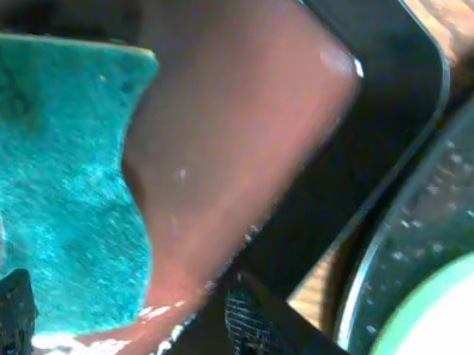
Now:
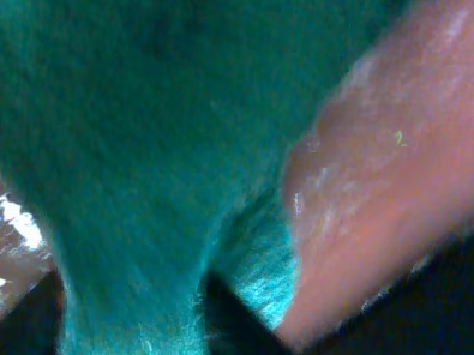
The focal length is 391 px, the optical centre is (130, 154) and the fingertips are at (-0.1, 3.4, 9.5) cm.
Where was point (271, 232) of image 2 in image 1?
[124, 241]
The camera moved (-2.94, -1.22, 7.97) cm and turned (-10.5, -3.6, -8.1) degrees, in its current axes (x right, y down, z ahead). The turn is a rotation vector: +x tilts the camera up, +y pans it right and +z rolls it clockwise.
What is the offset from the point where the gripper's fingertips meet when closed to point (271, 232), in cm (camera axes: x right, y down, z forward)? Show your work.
In image 1: (124, 241)
Lens distortion: small
With the camera's turn undone = (124, 241) rotated by (10.5, 3.6, 8.1) degrees = (141, 168)
Parallax in x = 141 − 271 = -130 px
Pixels from centre = 141 − 130 = 11 px
Depth = (focal length × move right − pixels from centre × move ahead) ÷ parallax = (391 × (-2.94) − 11 × 7.97) ÷ (-130) = (-1149.54 − 87.67) ÷ (-130) = -1237.21 ÷ (-130) = 9.5 cm
Right of the camera = (x − centre x) × depth ÷ focal length = (271 − 130) × 9.5 ÷ 391 = 3.4 cm
Down from the camera = (y − centre y) × depth ÷ focal length = (232 − 154) × 9.5 ÷ 391 = 1.9 cm
From the fingertips = (right, down, depth) − fingertips = (3.4, 1.9, 9.5) − (-0.1, 3.4, 9.5) = (3.5, -1.5, 0.0) cm
Would closing now pinch that exact spot? maybe
